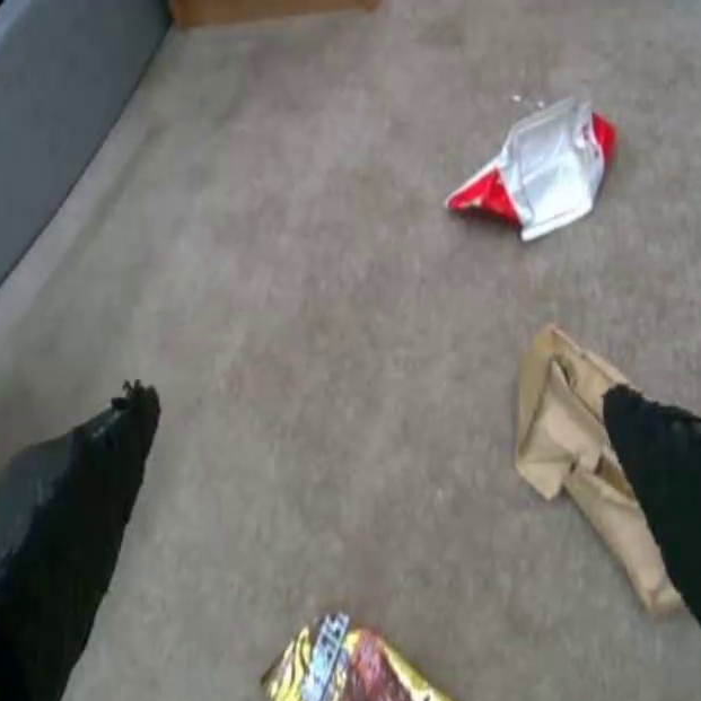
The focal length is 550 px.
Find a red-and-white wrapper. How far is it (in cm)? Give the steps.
Position in the image: (540, 171)
Edges: (503, 142), (584, 216)
Size in pixels = sqrt((584 - 503)^2 + (216 - 142)^2) = 110 px
Actual size: about 9.7 cm
Distance = focal length * actual size / size in pixels = 550 * 9.7 / 110 = 48.5 cm
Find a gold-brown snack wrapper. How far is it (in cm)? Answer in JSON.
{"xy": [373, 699], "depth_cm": 37.0}
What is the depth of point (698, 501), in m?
0.095
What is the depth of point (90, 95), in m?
0.861
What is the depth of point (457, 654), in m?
0.374
